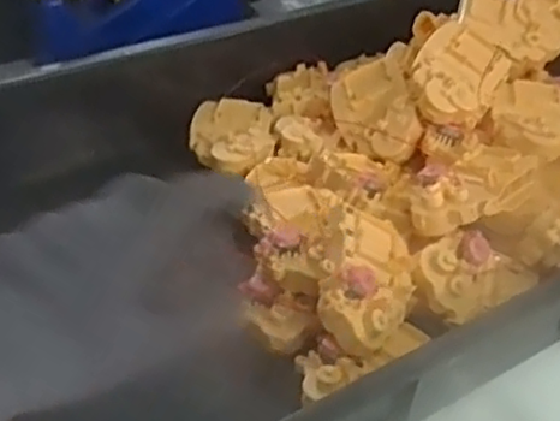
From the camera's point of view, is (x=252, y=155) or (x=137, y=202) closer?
(x=137, y=202)

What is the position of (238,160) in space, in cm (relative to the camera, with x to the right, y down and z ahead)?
(-3.3, -4.1, 67.6)

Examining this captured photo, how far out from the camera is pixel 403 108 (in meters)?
0.66

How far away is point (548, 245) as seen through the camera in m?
0.54

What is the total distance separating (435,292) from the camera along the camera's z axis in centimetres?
53.8

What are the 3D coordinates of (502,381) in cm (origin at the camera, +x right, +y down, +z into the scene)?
(15.5, 11.9, 52.8)

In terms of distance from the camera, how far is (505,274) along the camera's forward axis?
1.838ft

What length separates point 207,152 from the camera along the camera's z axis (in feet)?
2.25

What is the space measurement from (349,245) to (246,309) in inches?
3.39

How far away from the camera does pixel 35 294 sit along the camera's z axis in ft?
1.10

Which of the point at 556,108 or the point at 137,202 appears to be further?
the point at 556,108

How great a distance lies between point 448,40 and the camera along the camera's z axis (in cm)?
66.2

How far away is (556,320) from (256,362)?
227 mm

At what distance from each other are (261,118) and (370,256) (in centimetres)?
23.8

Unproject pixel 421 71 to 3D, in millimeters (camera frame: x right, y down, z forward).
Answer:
(116, -112, 644)

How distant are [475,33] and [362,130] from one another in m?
0.13

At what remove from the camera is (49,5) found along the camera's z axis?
2.568 ft

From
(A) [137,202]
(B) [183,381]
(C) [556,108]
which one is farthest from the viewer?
(C) [556,108]

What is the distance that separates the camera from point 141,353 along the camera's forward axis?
0.35 meters

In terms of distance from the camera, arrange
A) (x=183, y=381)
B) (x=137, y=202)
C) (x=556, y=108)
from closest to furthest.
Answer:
1. (x=137, y=202)
2. (x=183, y=381)
3. (x=556, y=108)

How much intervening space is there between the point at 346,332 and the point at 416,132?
0.22 m

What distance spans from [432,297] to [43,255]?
0.28m
